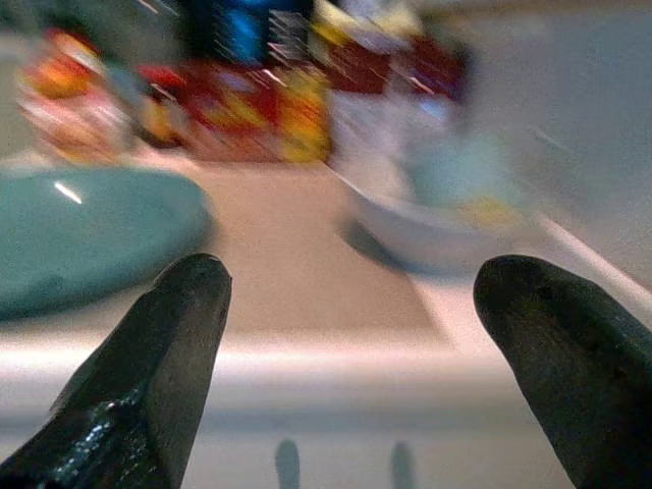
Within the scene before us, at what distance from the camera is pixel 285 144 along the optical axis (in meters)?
0.500

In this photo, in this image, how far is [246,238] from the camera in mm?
316

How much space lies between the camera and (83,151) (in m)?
0.462

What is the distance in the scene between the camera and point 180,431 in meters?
0.067

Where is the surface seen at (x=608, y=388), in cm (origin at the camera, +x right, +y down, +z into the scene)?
(4.4, 2.3, 6.3)

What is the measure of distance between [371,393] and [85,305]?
172 millimetres

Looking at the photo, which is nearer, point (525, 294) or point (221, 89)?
point (525, 294)

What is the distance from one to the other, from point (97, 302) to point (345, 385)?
0.151m

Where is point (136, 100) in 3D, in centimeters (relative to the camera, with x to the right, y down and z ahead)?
(-23.5, -17.2, 50.7)

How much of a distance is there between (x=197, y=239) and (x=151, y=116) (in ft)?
0.951

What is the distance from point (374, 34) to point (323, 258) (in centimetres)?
30.6

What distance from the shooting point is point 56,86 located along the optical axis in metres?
0.446

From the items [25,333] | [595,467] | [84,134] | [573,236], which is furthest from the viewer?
[84,134]

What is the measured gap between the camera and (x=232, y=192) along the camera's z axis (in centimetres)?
39.8

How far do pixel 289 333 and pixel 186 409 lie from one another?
0.515 ft

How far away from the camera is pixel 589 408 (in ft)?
0.221

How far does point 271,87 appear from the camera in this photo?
18.80 inches

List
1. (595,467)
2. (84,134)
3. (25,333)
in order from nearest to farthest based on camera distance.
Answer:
(595,467), (25,333), (84,134)

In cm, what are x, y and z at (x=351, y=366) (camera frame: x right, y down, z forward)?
(1.4, 6.9, 22.5)

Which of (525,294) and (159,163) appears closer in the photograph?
(525,294)

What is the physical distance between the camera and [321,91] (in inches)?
18.94

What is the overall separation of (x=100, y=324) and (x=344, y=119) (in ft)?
1.175

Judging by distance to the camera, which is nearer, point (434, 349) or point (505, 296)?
point (505, 296)
